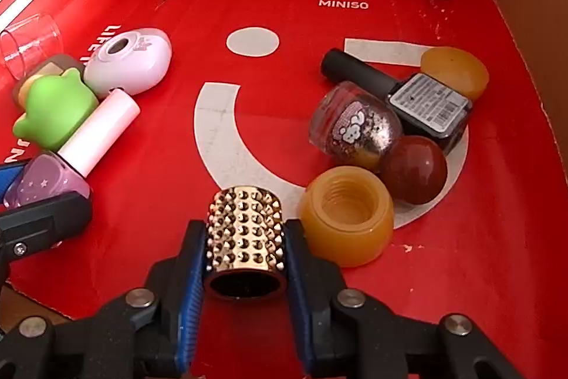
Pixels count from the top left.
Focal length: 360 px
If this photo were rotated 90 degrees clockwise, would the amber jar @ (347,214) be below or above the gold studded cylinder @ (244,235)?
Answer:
below
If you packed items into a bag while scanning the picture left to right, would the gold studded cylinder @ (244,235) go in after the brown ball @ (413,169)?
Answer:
no
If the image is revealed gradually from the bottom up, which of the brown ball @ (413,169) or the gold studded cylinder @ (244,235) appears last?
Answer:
the brown ball
